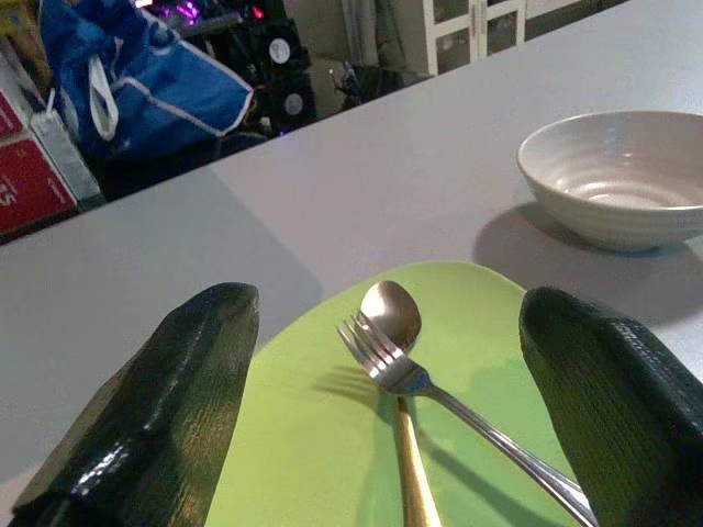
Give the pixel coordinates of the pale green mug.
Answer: The camera can't see the pale green mug from here.
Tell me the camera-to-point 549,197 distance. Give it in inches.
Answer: ~11.5 in
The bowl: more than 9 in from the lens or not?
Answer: yes
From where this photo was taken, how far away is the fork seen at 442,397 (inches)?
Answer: ~8.6 in
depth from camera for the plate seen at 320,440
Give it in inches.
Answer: ~9.1 in
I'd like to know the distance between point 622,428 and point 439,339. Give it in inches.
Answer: ~8.2 in
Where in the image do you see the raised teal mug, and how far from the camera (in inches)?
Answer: I can't tell, because I don't see any raised teal mug.
